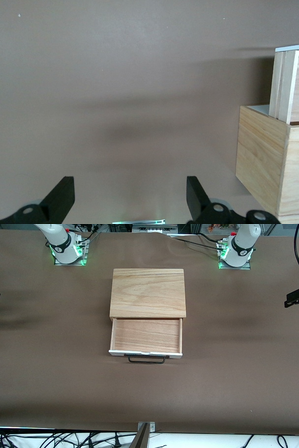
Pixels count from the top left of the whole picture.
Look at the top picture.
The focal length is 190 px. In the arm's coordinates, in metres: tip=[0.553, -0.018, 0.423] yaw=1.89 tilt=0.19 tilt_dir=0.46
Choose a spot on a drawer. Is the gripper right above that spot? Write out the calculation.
Drawer: at (285, 84)
Spot straight below the gripper: (135, 90)
Gap right in the picture ~ 0.348 m
Gap up in the picture ~ 0.033 m
Picture right, in the arm's axes = (cos(yaw), sin(yaw)) = (cos(1.89), sin(1.89)) = (-0.314, 0.949)
Picture up, in the arm's axes = (-sin(yaw), cos(yaw)) = (-0.949, -0.314)
Move = gap right * picture right + gap up * picture up = 0.348 * (-0.314, 0.949) + 0.033 * (-0.949, -0.314) = (-0.141, 0.320) m
New position = tip + move = (0.553, -0.018) + (-0.141, 0.320) = (0.412, 0.302) m
Length of the move = sqrt((-0.141)**2 + 0.320**2) = 0.350 m
Lined up (within 0.02 m)? 0.350 >= 0.02, so no
